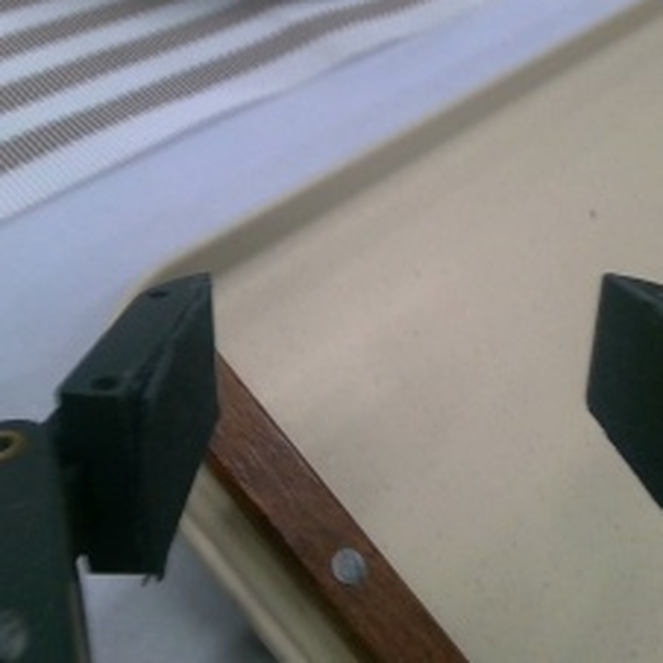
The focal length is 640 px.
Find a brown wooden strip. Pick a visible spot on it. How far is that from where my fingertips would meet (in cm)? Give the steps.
Where the fingertips would meet: pixel (394, 353), depth ≈ 11.4 cm
Brown wooden strip: pixel (291, 506), depth ≈ 11.7 cm
Forward = object depth − fingertip depth = 11.7 − 11.4 = 0.3 cm
Right of the fingertips ≈ -1.9 cm
Down from the fingertips ≈ 2.8 cm
Distance = √(forward² + right² + down²) = √(0.3² + (-1.9)² + 2.8²) = 3.4 cm
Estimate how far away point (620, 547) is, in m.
0.136
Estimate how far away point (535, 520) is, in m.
0.137
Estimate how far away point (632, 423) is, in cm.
9.0
